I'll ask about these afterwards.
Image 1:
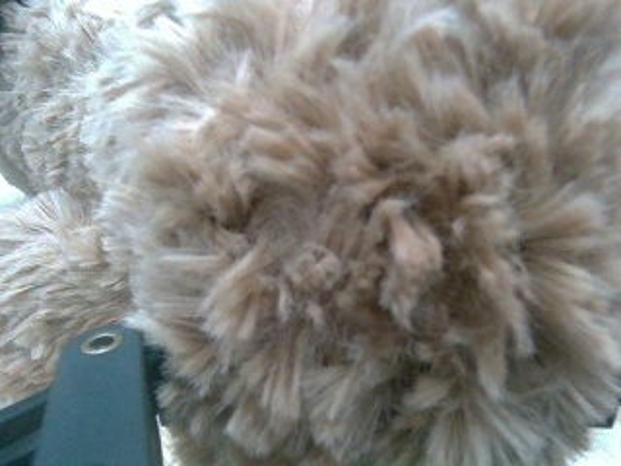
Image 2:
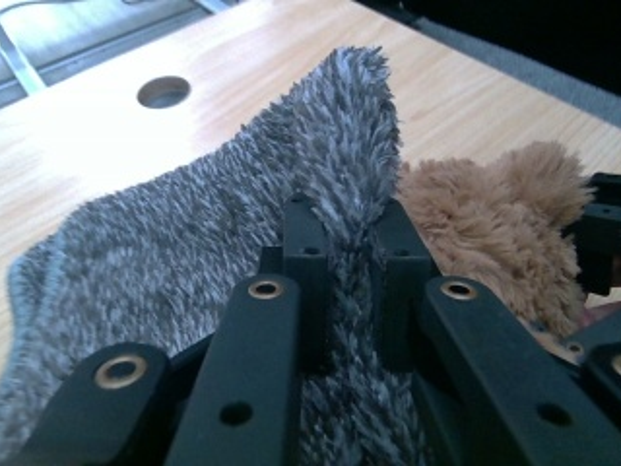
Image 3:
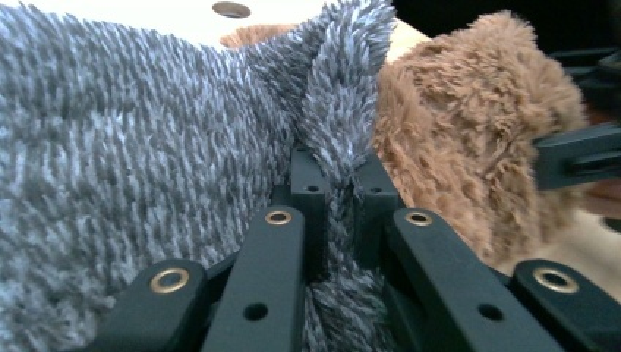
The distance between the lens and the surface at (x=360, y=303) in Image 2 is nine centimetres.
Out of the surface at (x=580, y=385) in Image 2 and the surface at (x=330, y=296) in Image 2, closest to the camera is the surface at (x=580, y=385) in Image 2.
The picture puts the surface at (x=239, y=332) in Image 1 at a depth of seven centimetres.
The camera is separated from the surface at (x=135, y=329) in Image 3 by five centimetres.
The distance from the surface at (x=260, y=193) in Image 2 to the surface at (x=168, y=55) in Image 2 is thirty-six centimetres.
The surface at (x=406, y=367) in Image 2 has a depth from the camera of nine centimetres.
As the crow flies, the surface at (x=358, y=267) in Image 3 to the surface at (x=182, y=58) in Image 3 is twelve centimetres.
